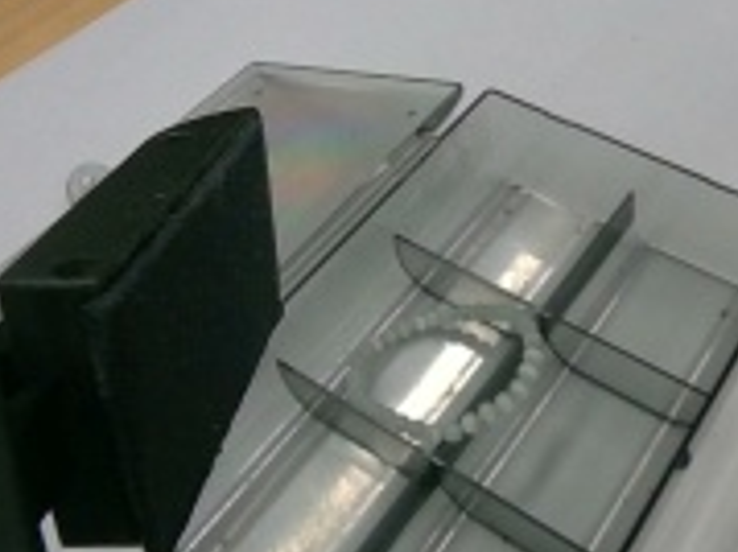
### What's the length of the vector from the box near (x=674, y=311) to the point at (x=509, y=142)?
About 3.4 in.

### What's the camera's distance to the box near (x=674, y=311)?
Estimated at 11.7 in.

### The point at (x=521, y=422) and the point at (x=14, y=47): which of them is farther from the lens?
The point at (x=14, y=47) is farther.

